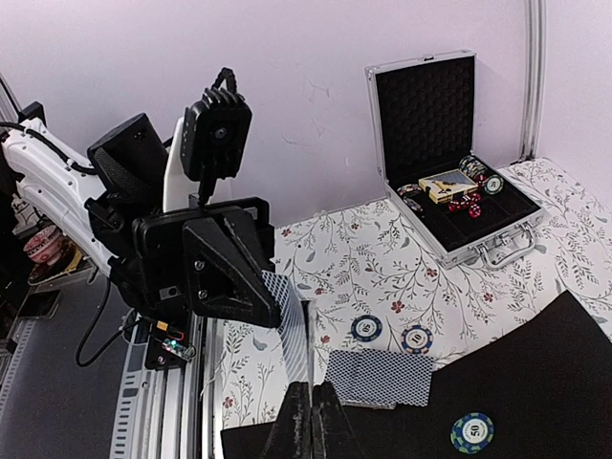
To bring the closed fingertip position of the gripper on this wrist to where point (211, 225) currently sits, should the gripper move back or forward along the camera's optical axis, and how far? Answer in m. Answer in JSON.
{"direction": "forward", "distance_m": 0.098}

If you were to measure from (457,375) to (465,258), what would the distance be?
0.179 metres

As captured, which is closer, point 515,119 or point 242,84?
point 242,84

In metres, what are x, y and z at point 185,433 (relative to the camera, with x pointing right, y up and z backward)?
(-0.154, -0.258, -0.332)

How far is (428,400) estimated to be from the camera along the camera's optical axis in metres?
0.306

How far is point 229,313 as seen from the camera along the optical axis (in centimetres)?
18.4

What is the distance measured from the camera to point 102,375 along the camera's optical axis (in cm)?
41.5

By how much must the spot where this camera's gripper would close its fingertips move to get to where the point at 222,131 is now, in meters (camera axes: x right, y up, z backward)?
(-0.050, 0.107, -0.082)

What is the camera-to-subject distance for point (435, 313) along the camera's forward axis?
1.284 feet

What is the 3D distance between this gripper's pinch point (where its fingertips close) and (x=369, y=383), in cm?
27.6

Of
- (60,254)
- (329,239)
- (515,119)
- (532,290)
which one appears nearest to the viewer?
(532,290)

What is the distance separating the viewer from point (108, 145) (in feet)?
0.722

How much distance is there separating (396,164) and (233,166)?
1.403 ft

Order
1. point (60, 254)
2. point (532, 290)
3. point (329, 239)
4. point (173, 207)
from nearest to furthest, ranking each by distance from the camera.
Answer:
point (173, 207) < point (532, 290) < point (329, 239) < point (60, 254)

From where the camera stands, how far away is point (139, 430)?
33.8 centimetres

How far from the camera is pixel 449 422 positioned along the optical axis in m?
0.280

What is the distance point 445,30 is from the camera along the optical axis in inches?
18.15

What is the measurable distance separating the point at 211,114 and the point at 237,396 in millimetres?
339

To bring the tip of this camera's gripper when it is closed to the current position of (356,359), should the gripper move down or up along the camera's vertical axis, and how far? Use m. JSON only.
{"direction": "down", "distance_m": 0.101}

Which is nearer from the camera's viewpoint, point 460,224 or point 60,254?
point 460,224

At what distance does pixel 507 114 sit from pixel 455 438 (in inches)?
24.20

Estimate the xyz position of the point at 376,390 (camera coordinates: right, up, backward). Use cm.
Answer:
(7.5, -17.9, -32.3)

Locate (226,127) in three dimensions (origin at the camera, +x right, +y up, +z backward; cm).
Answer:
(-4.6, 5.6, -17.4)

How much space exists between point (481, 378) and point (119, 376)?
1.651 feet

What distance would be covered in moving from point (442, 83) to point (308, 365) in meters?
0.520

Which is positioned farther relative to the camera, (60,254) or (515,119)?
(60,254)

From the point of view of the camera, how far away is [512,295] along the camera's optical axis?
1.223ft
